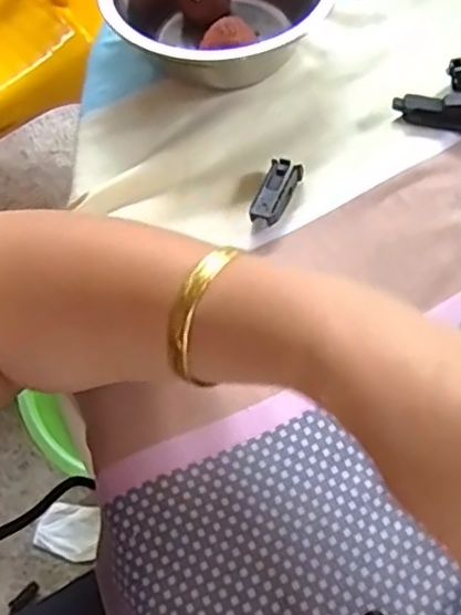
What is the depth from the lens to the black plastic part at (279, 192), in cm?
35.4
